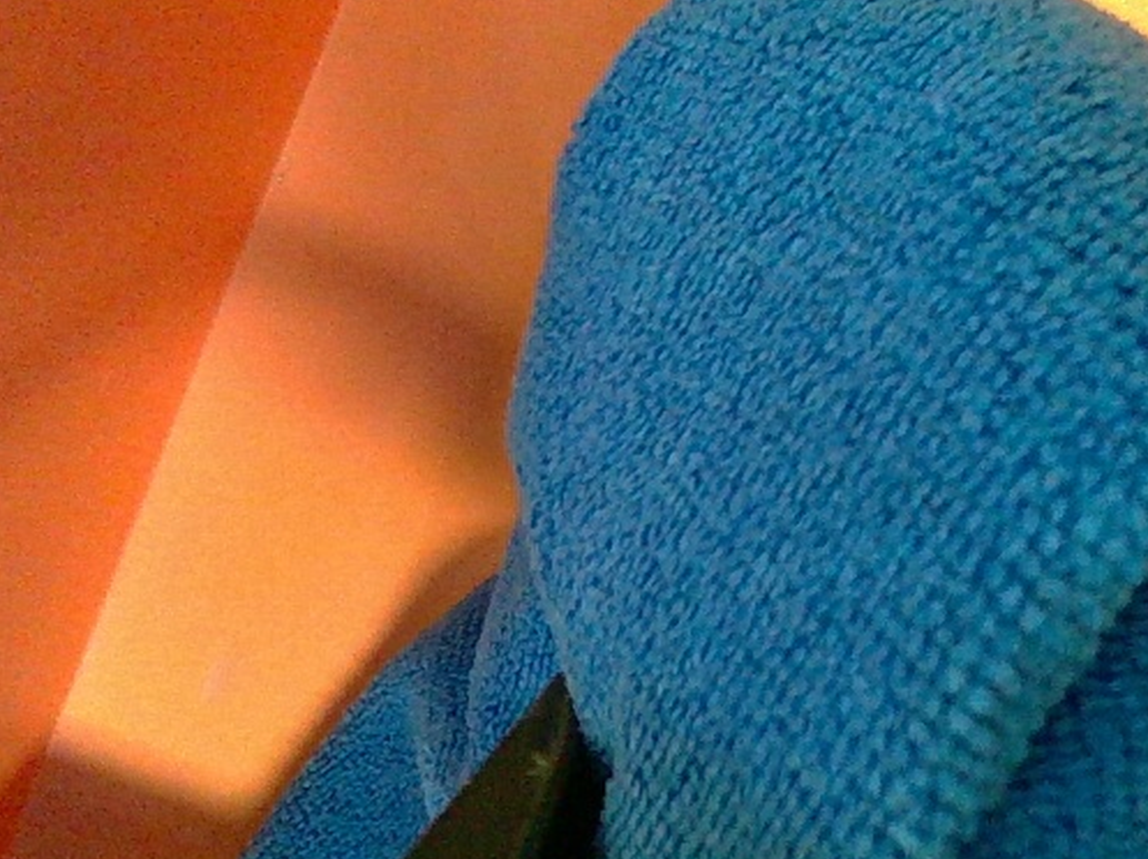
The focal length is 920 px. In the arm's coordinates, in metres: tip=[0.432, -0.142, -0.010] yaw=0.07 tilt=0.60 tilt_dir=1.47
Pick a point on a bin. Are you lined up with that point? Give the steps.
Bin: at (183, 389)
Spot straight below the gripper: (715, 700)
Offset right in the picture ≈ -0.088 m
Offset up in the picture ≈ 0.046 m
Picture right, in the arm's axes = (cos(yaw), sin(yaw)) = (cos(0.07), sin(0.07)) = (0.998, 0.070)
Picture up, in the arm's axes = (-sin(yaw), cos(yaw)) = (-0.070, 0.998)
Move = offset right * picture right + offset up * picture up = -0.088 * (0.998, 0.070) + 0.046 * (-0.070, 0.998) = (-0.091, 0.040) m
New position = tip + move = (0.432, -0.142) + (-0.091, 0.040) = (0.341, -0.102) m
Length of the move = sqrt((-0.091)^2 + 0.040^2) = 0.099 m
Lined up (within 0.02 m)? 0.099 >= 0.02, so no
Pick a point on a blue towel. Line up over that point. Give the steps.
Blue towel: at (897, 458)
Spot straight below the gripper: (715, 700)
Offset right in the picture ≈ 0.004 m
Offset up in the picture ≈ 0.022 m
Picture right, in the arm's axes = (cos(yaw), sin(yaw)) = (cos(0.07), sin(0.07)) = (0.998, 0.070)
Picture up, in the arm's axes = (-sin(yaw), cos(yaw)) = (-0.070, 0.998)
Move = offset right * picture right + offset up * picture up = 0.004 * (0.998, 0.070) + 0.022 * (-0.070, 0.998) = (0.002, 0.022) m
New position = tip + move = (0.432, -0.142) + (0.002, 0.022) = (0.434, -0.120) m
Length of the move = sqrt(0.002^2 + 0.022^2) = 0.022 m
Lined up to begin with (within 0.02 m)? 0.022 >= 0.02, so no
